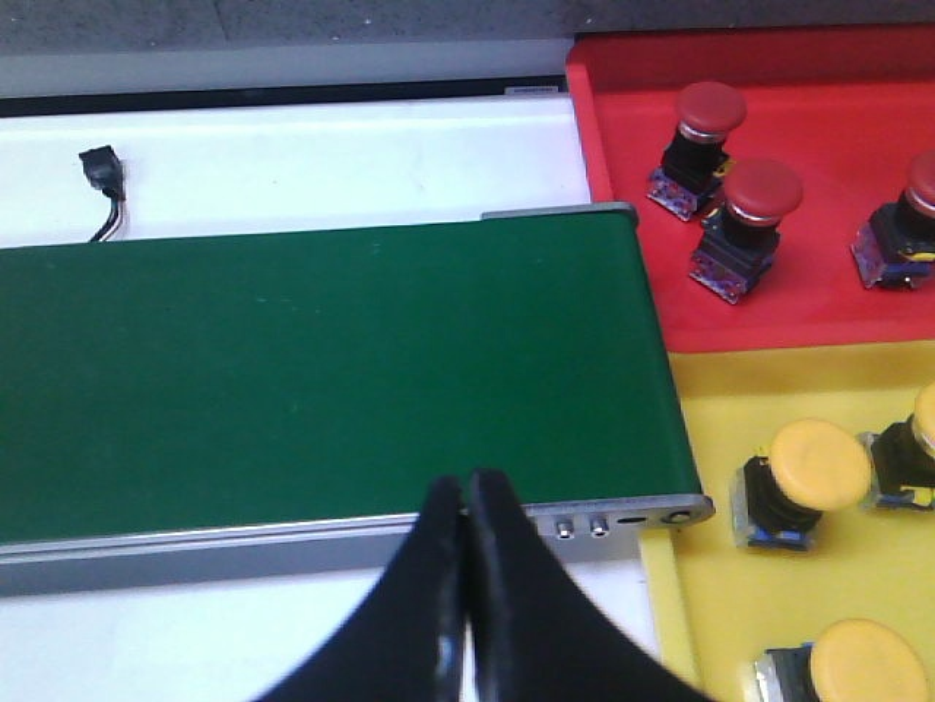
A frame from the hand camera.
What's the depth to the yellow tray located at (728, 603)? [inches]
Close to 12.8 in.
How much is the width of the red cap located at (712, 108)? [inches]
The red cap located at (712, 108): about 1.4 in.
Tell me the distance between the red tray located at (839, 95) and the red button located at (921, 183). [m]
About 0.170 m, straight-line.
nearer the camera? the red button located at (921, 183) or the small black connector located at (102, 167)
That would be the red button.
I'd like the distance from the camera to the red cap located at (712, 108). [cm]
The camera is 38.8 cm from the red cap located at (712, 108).
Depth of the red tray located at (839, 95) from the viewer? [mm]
About 499 mm.
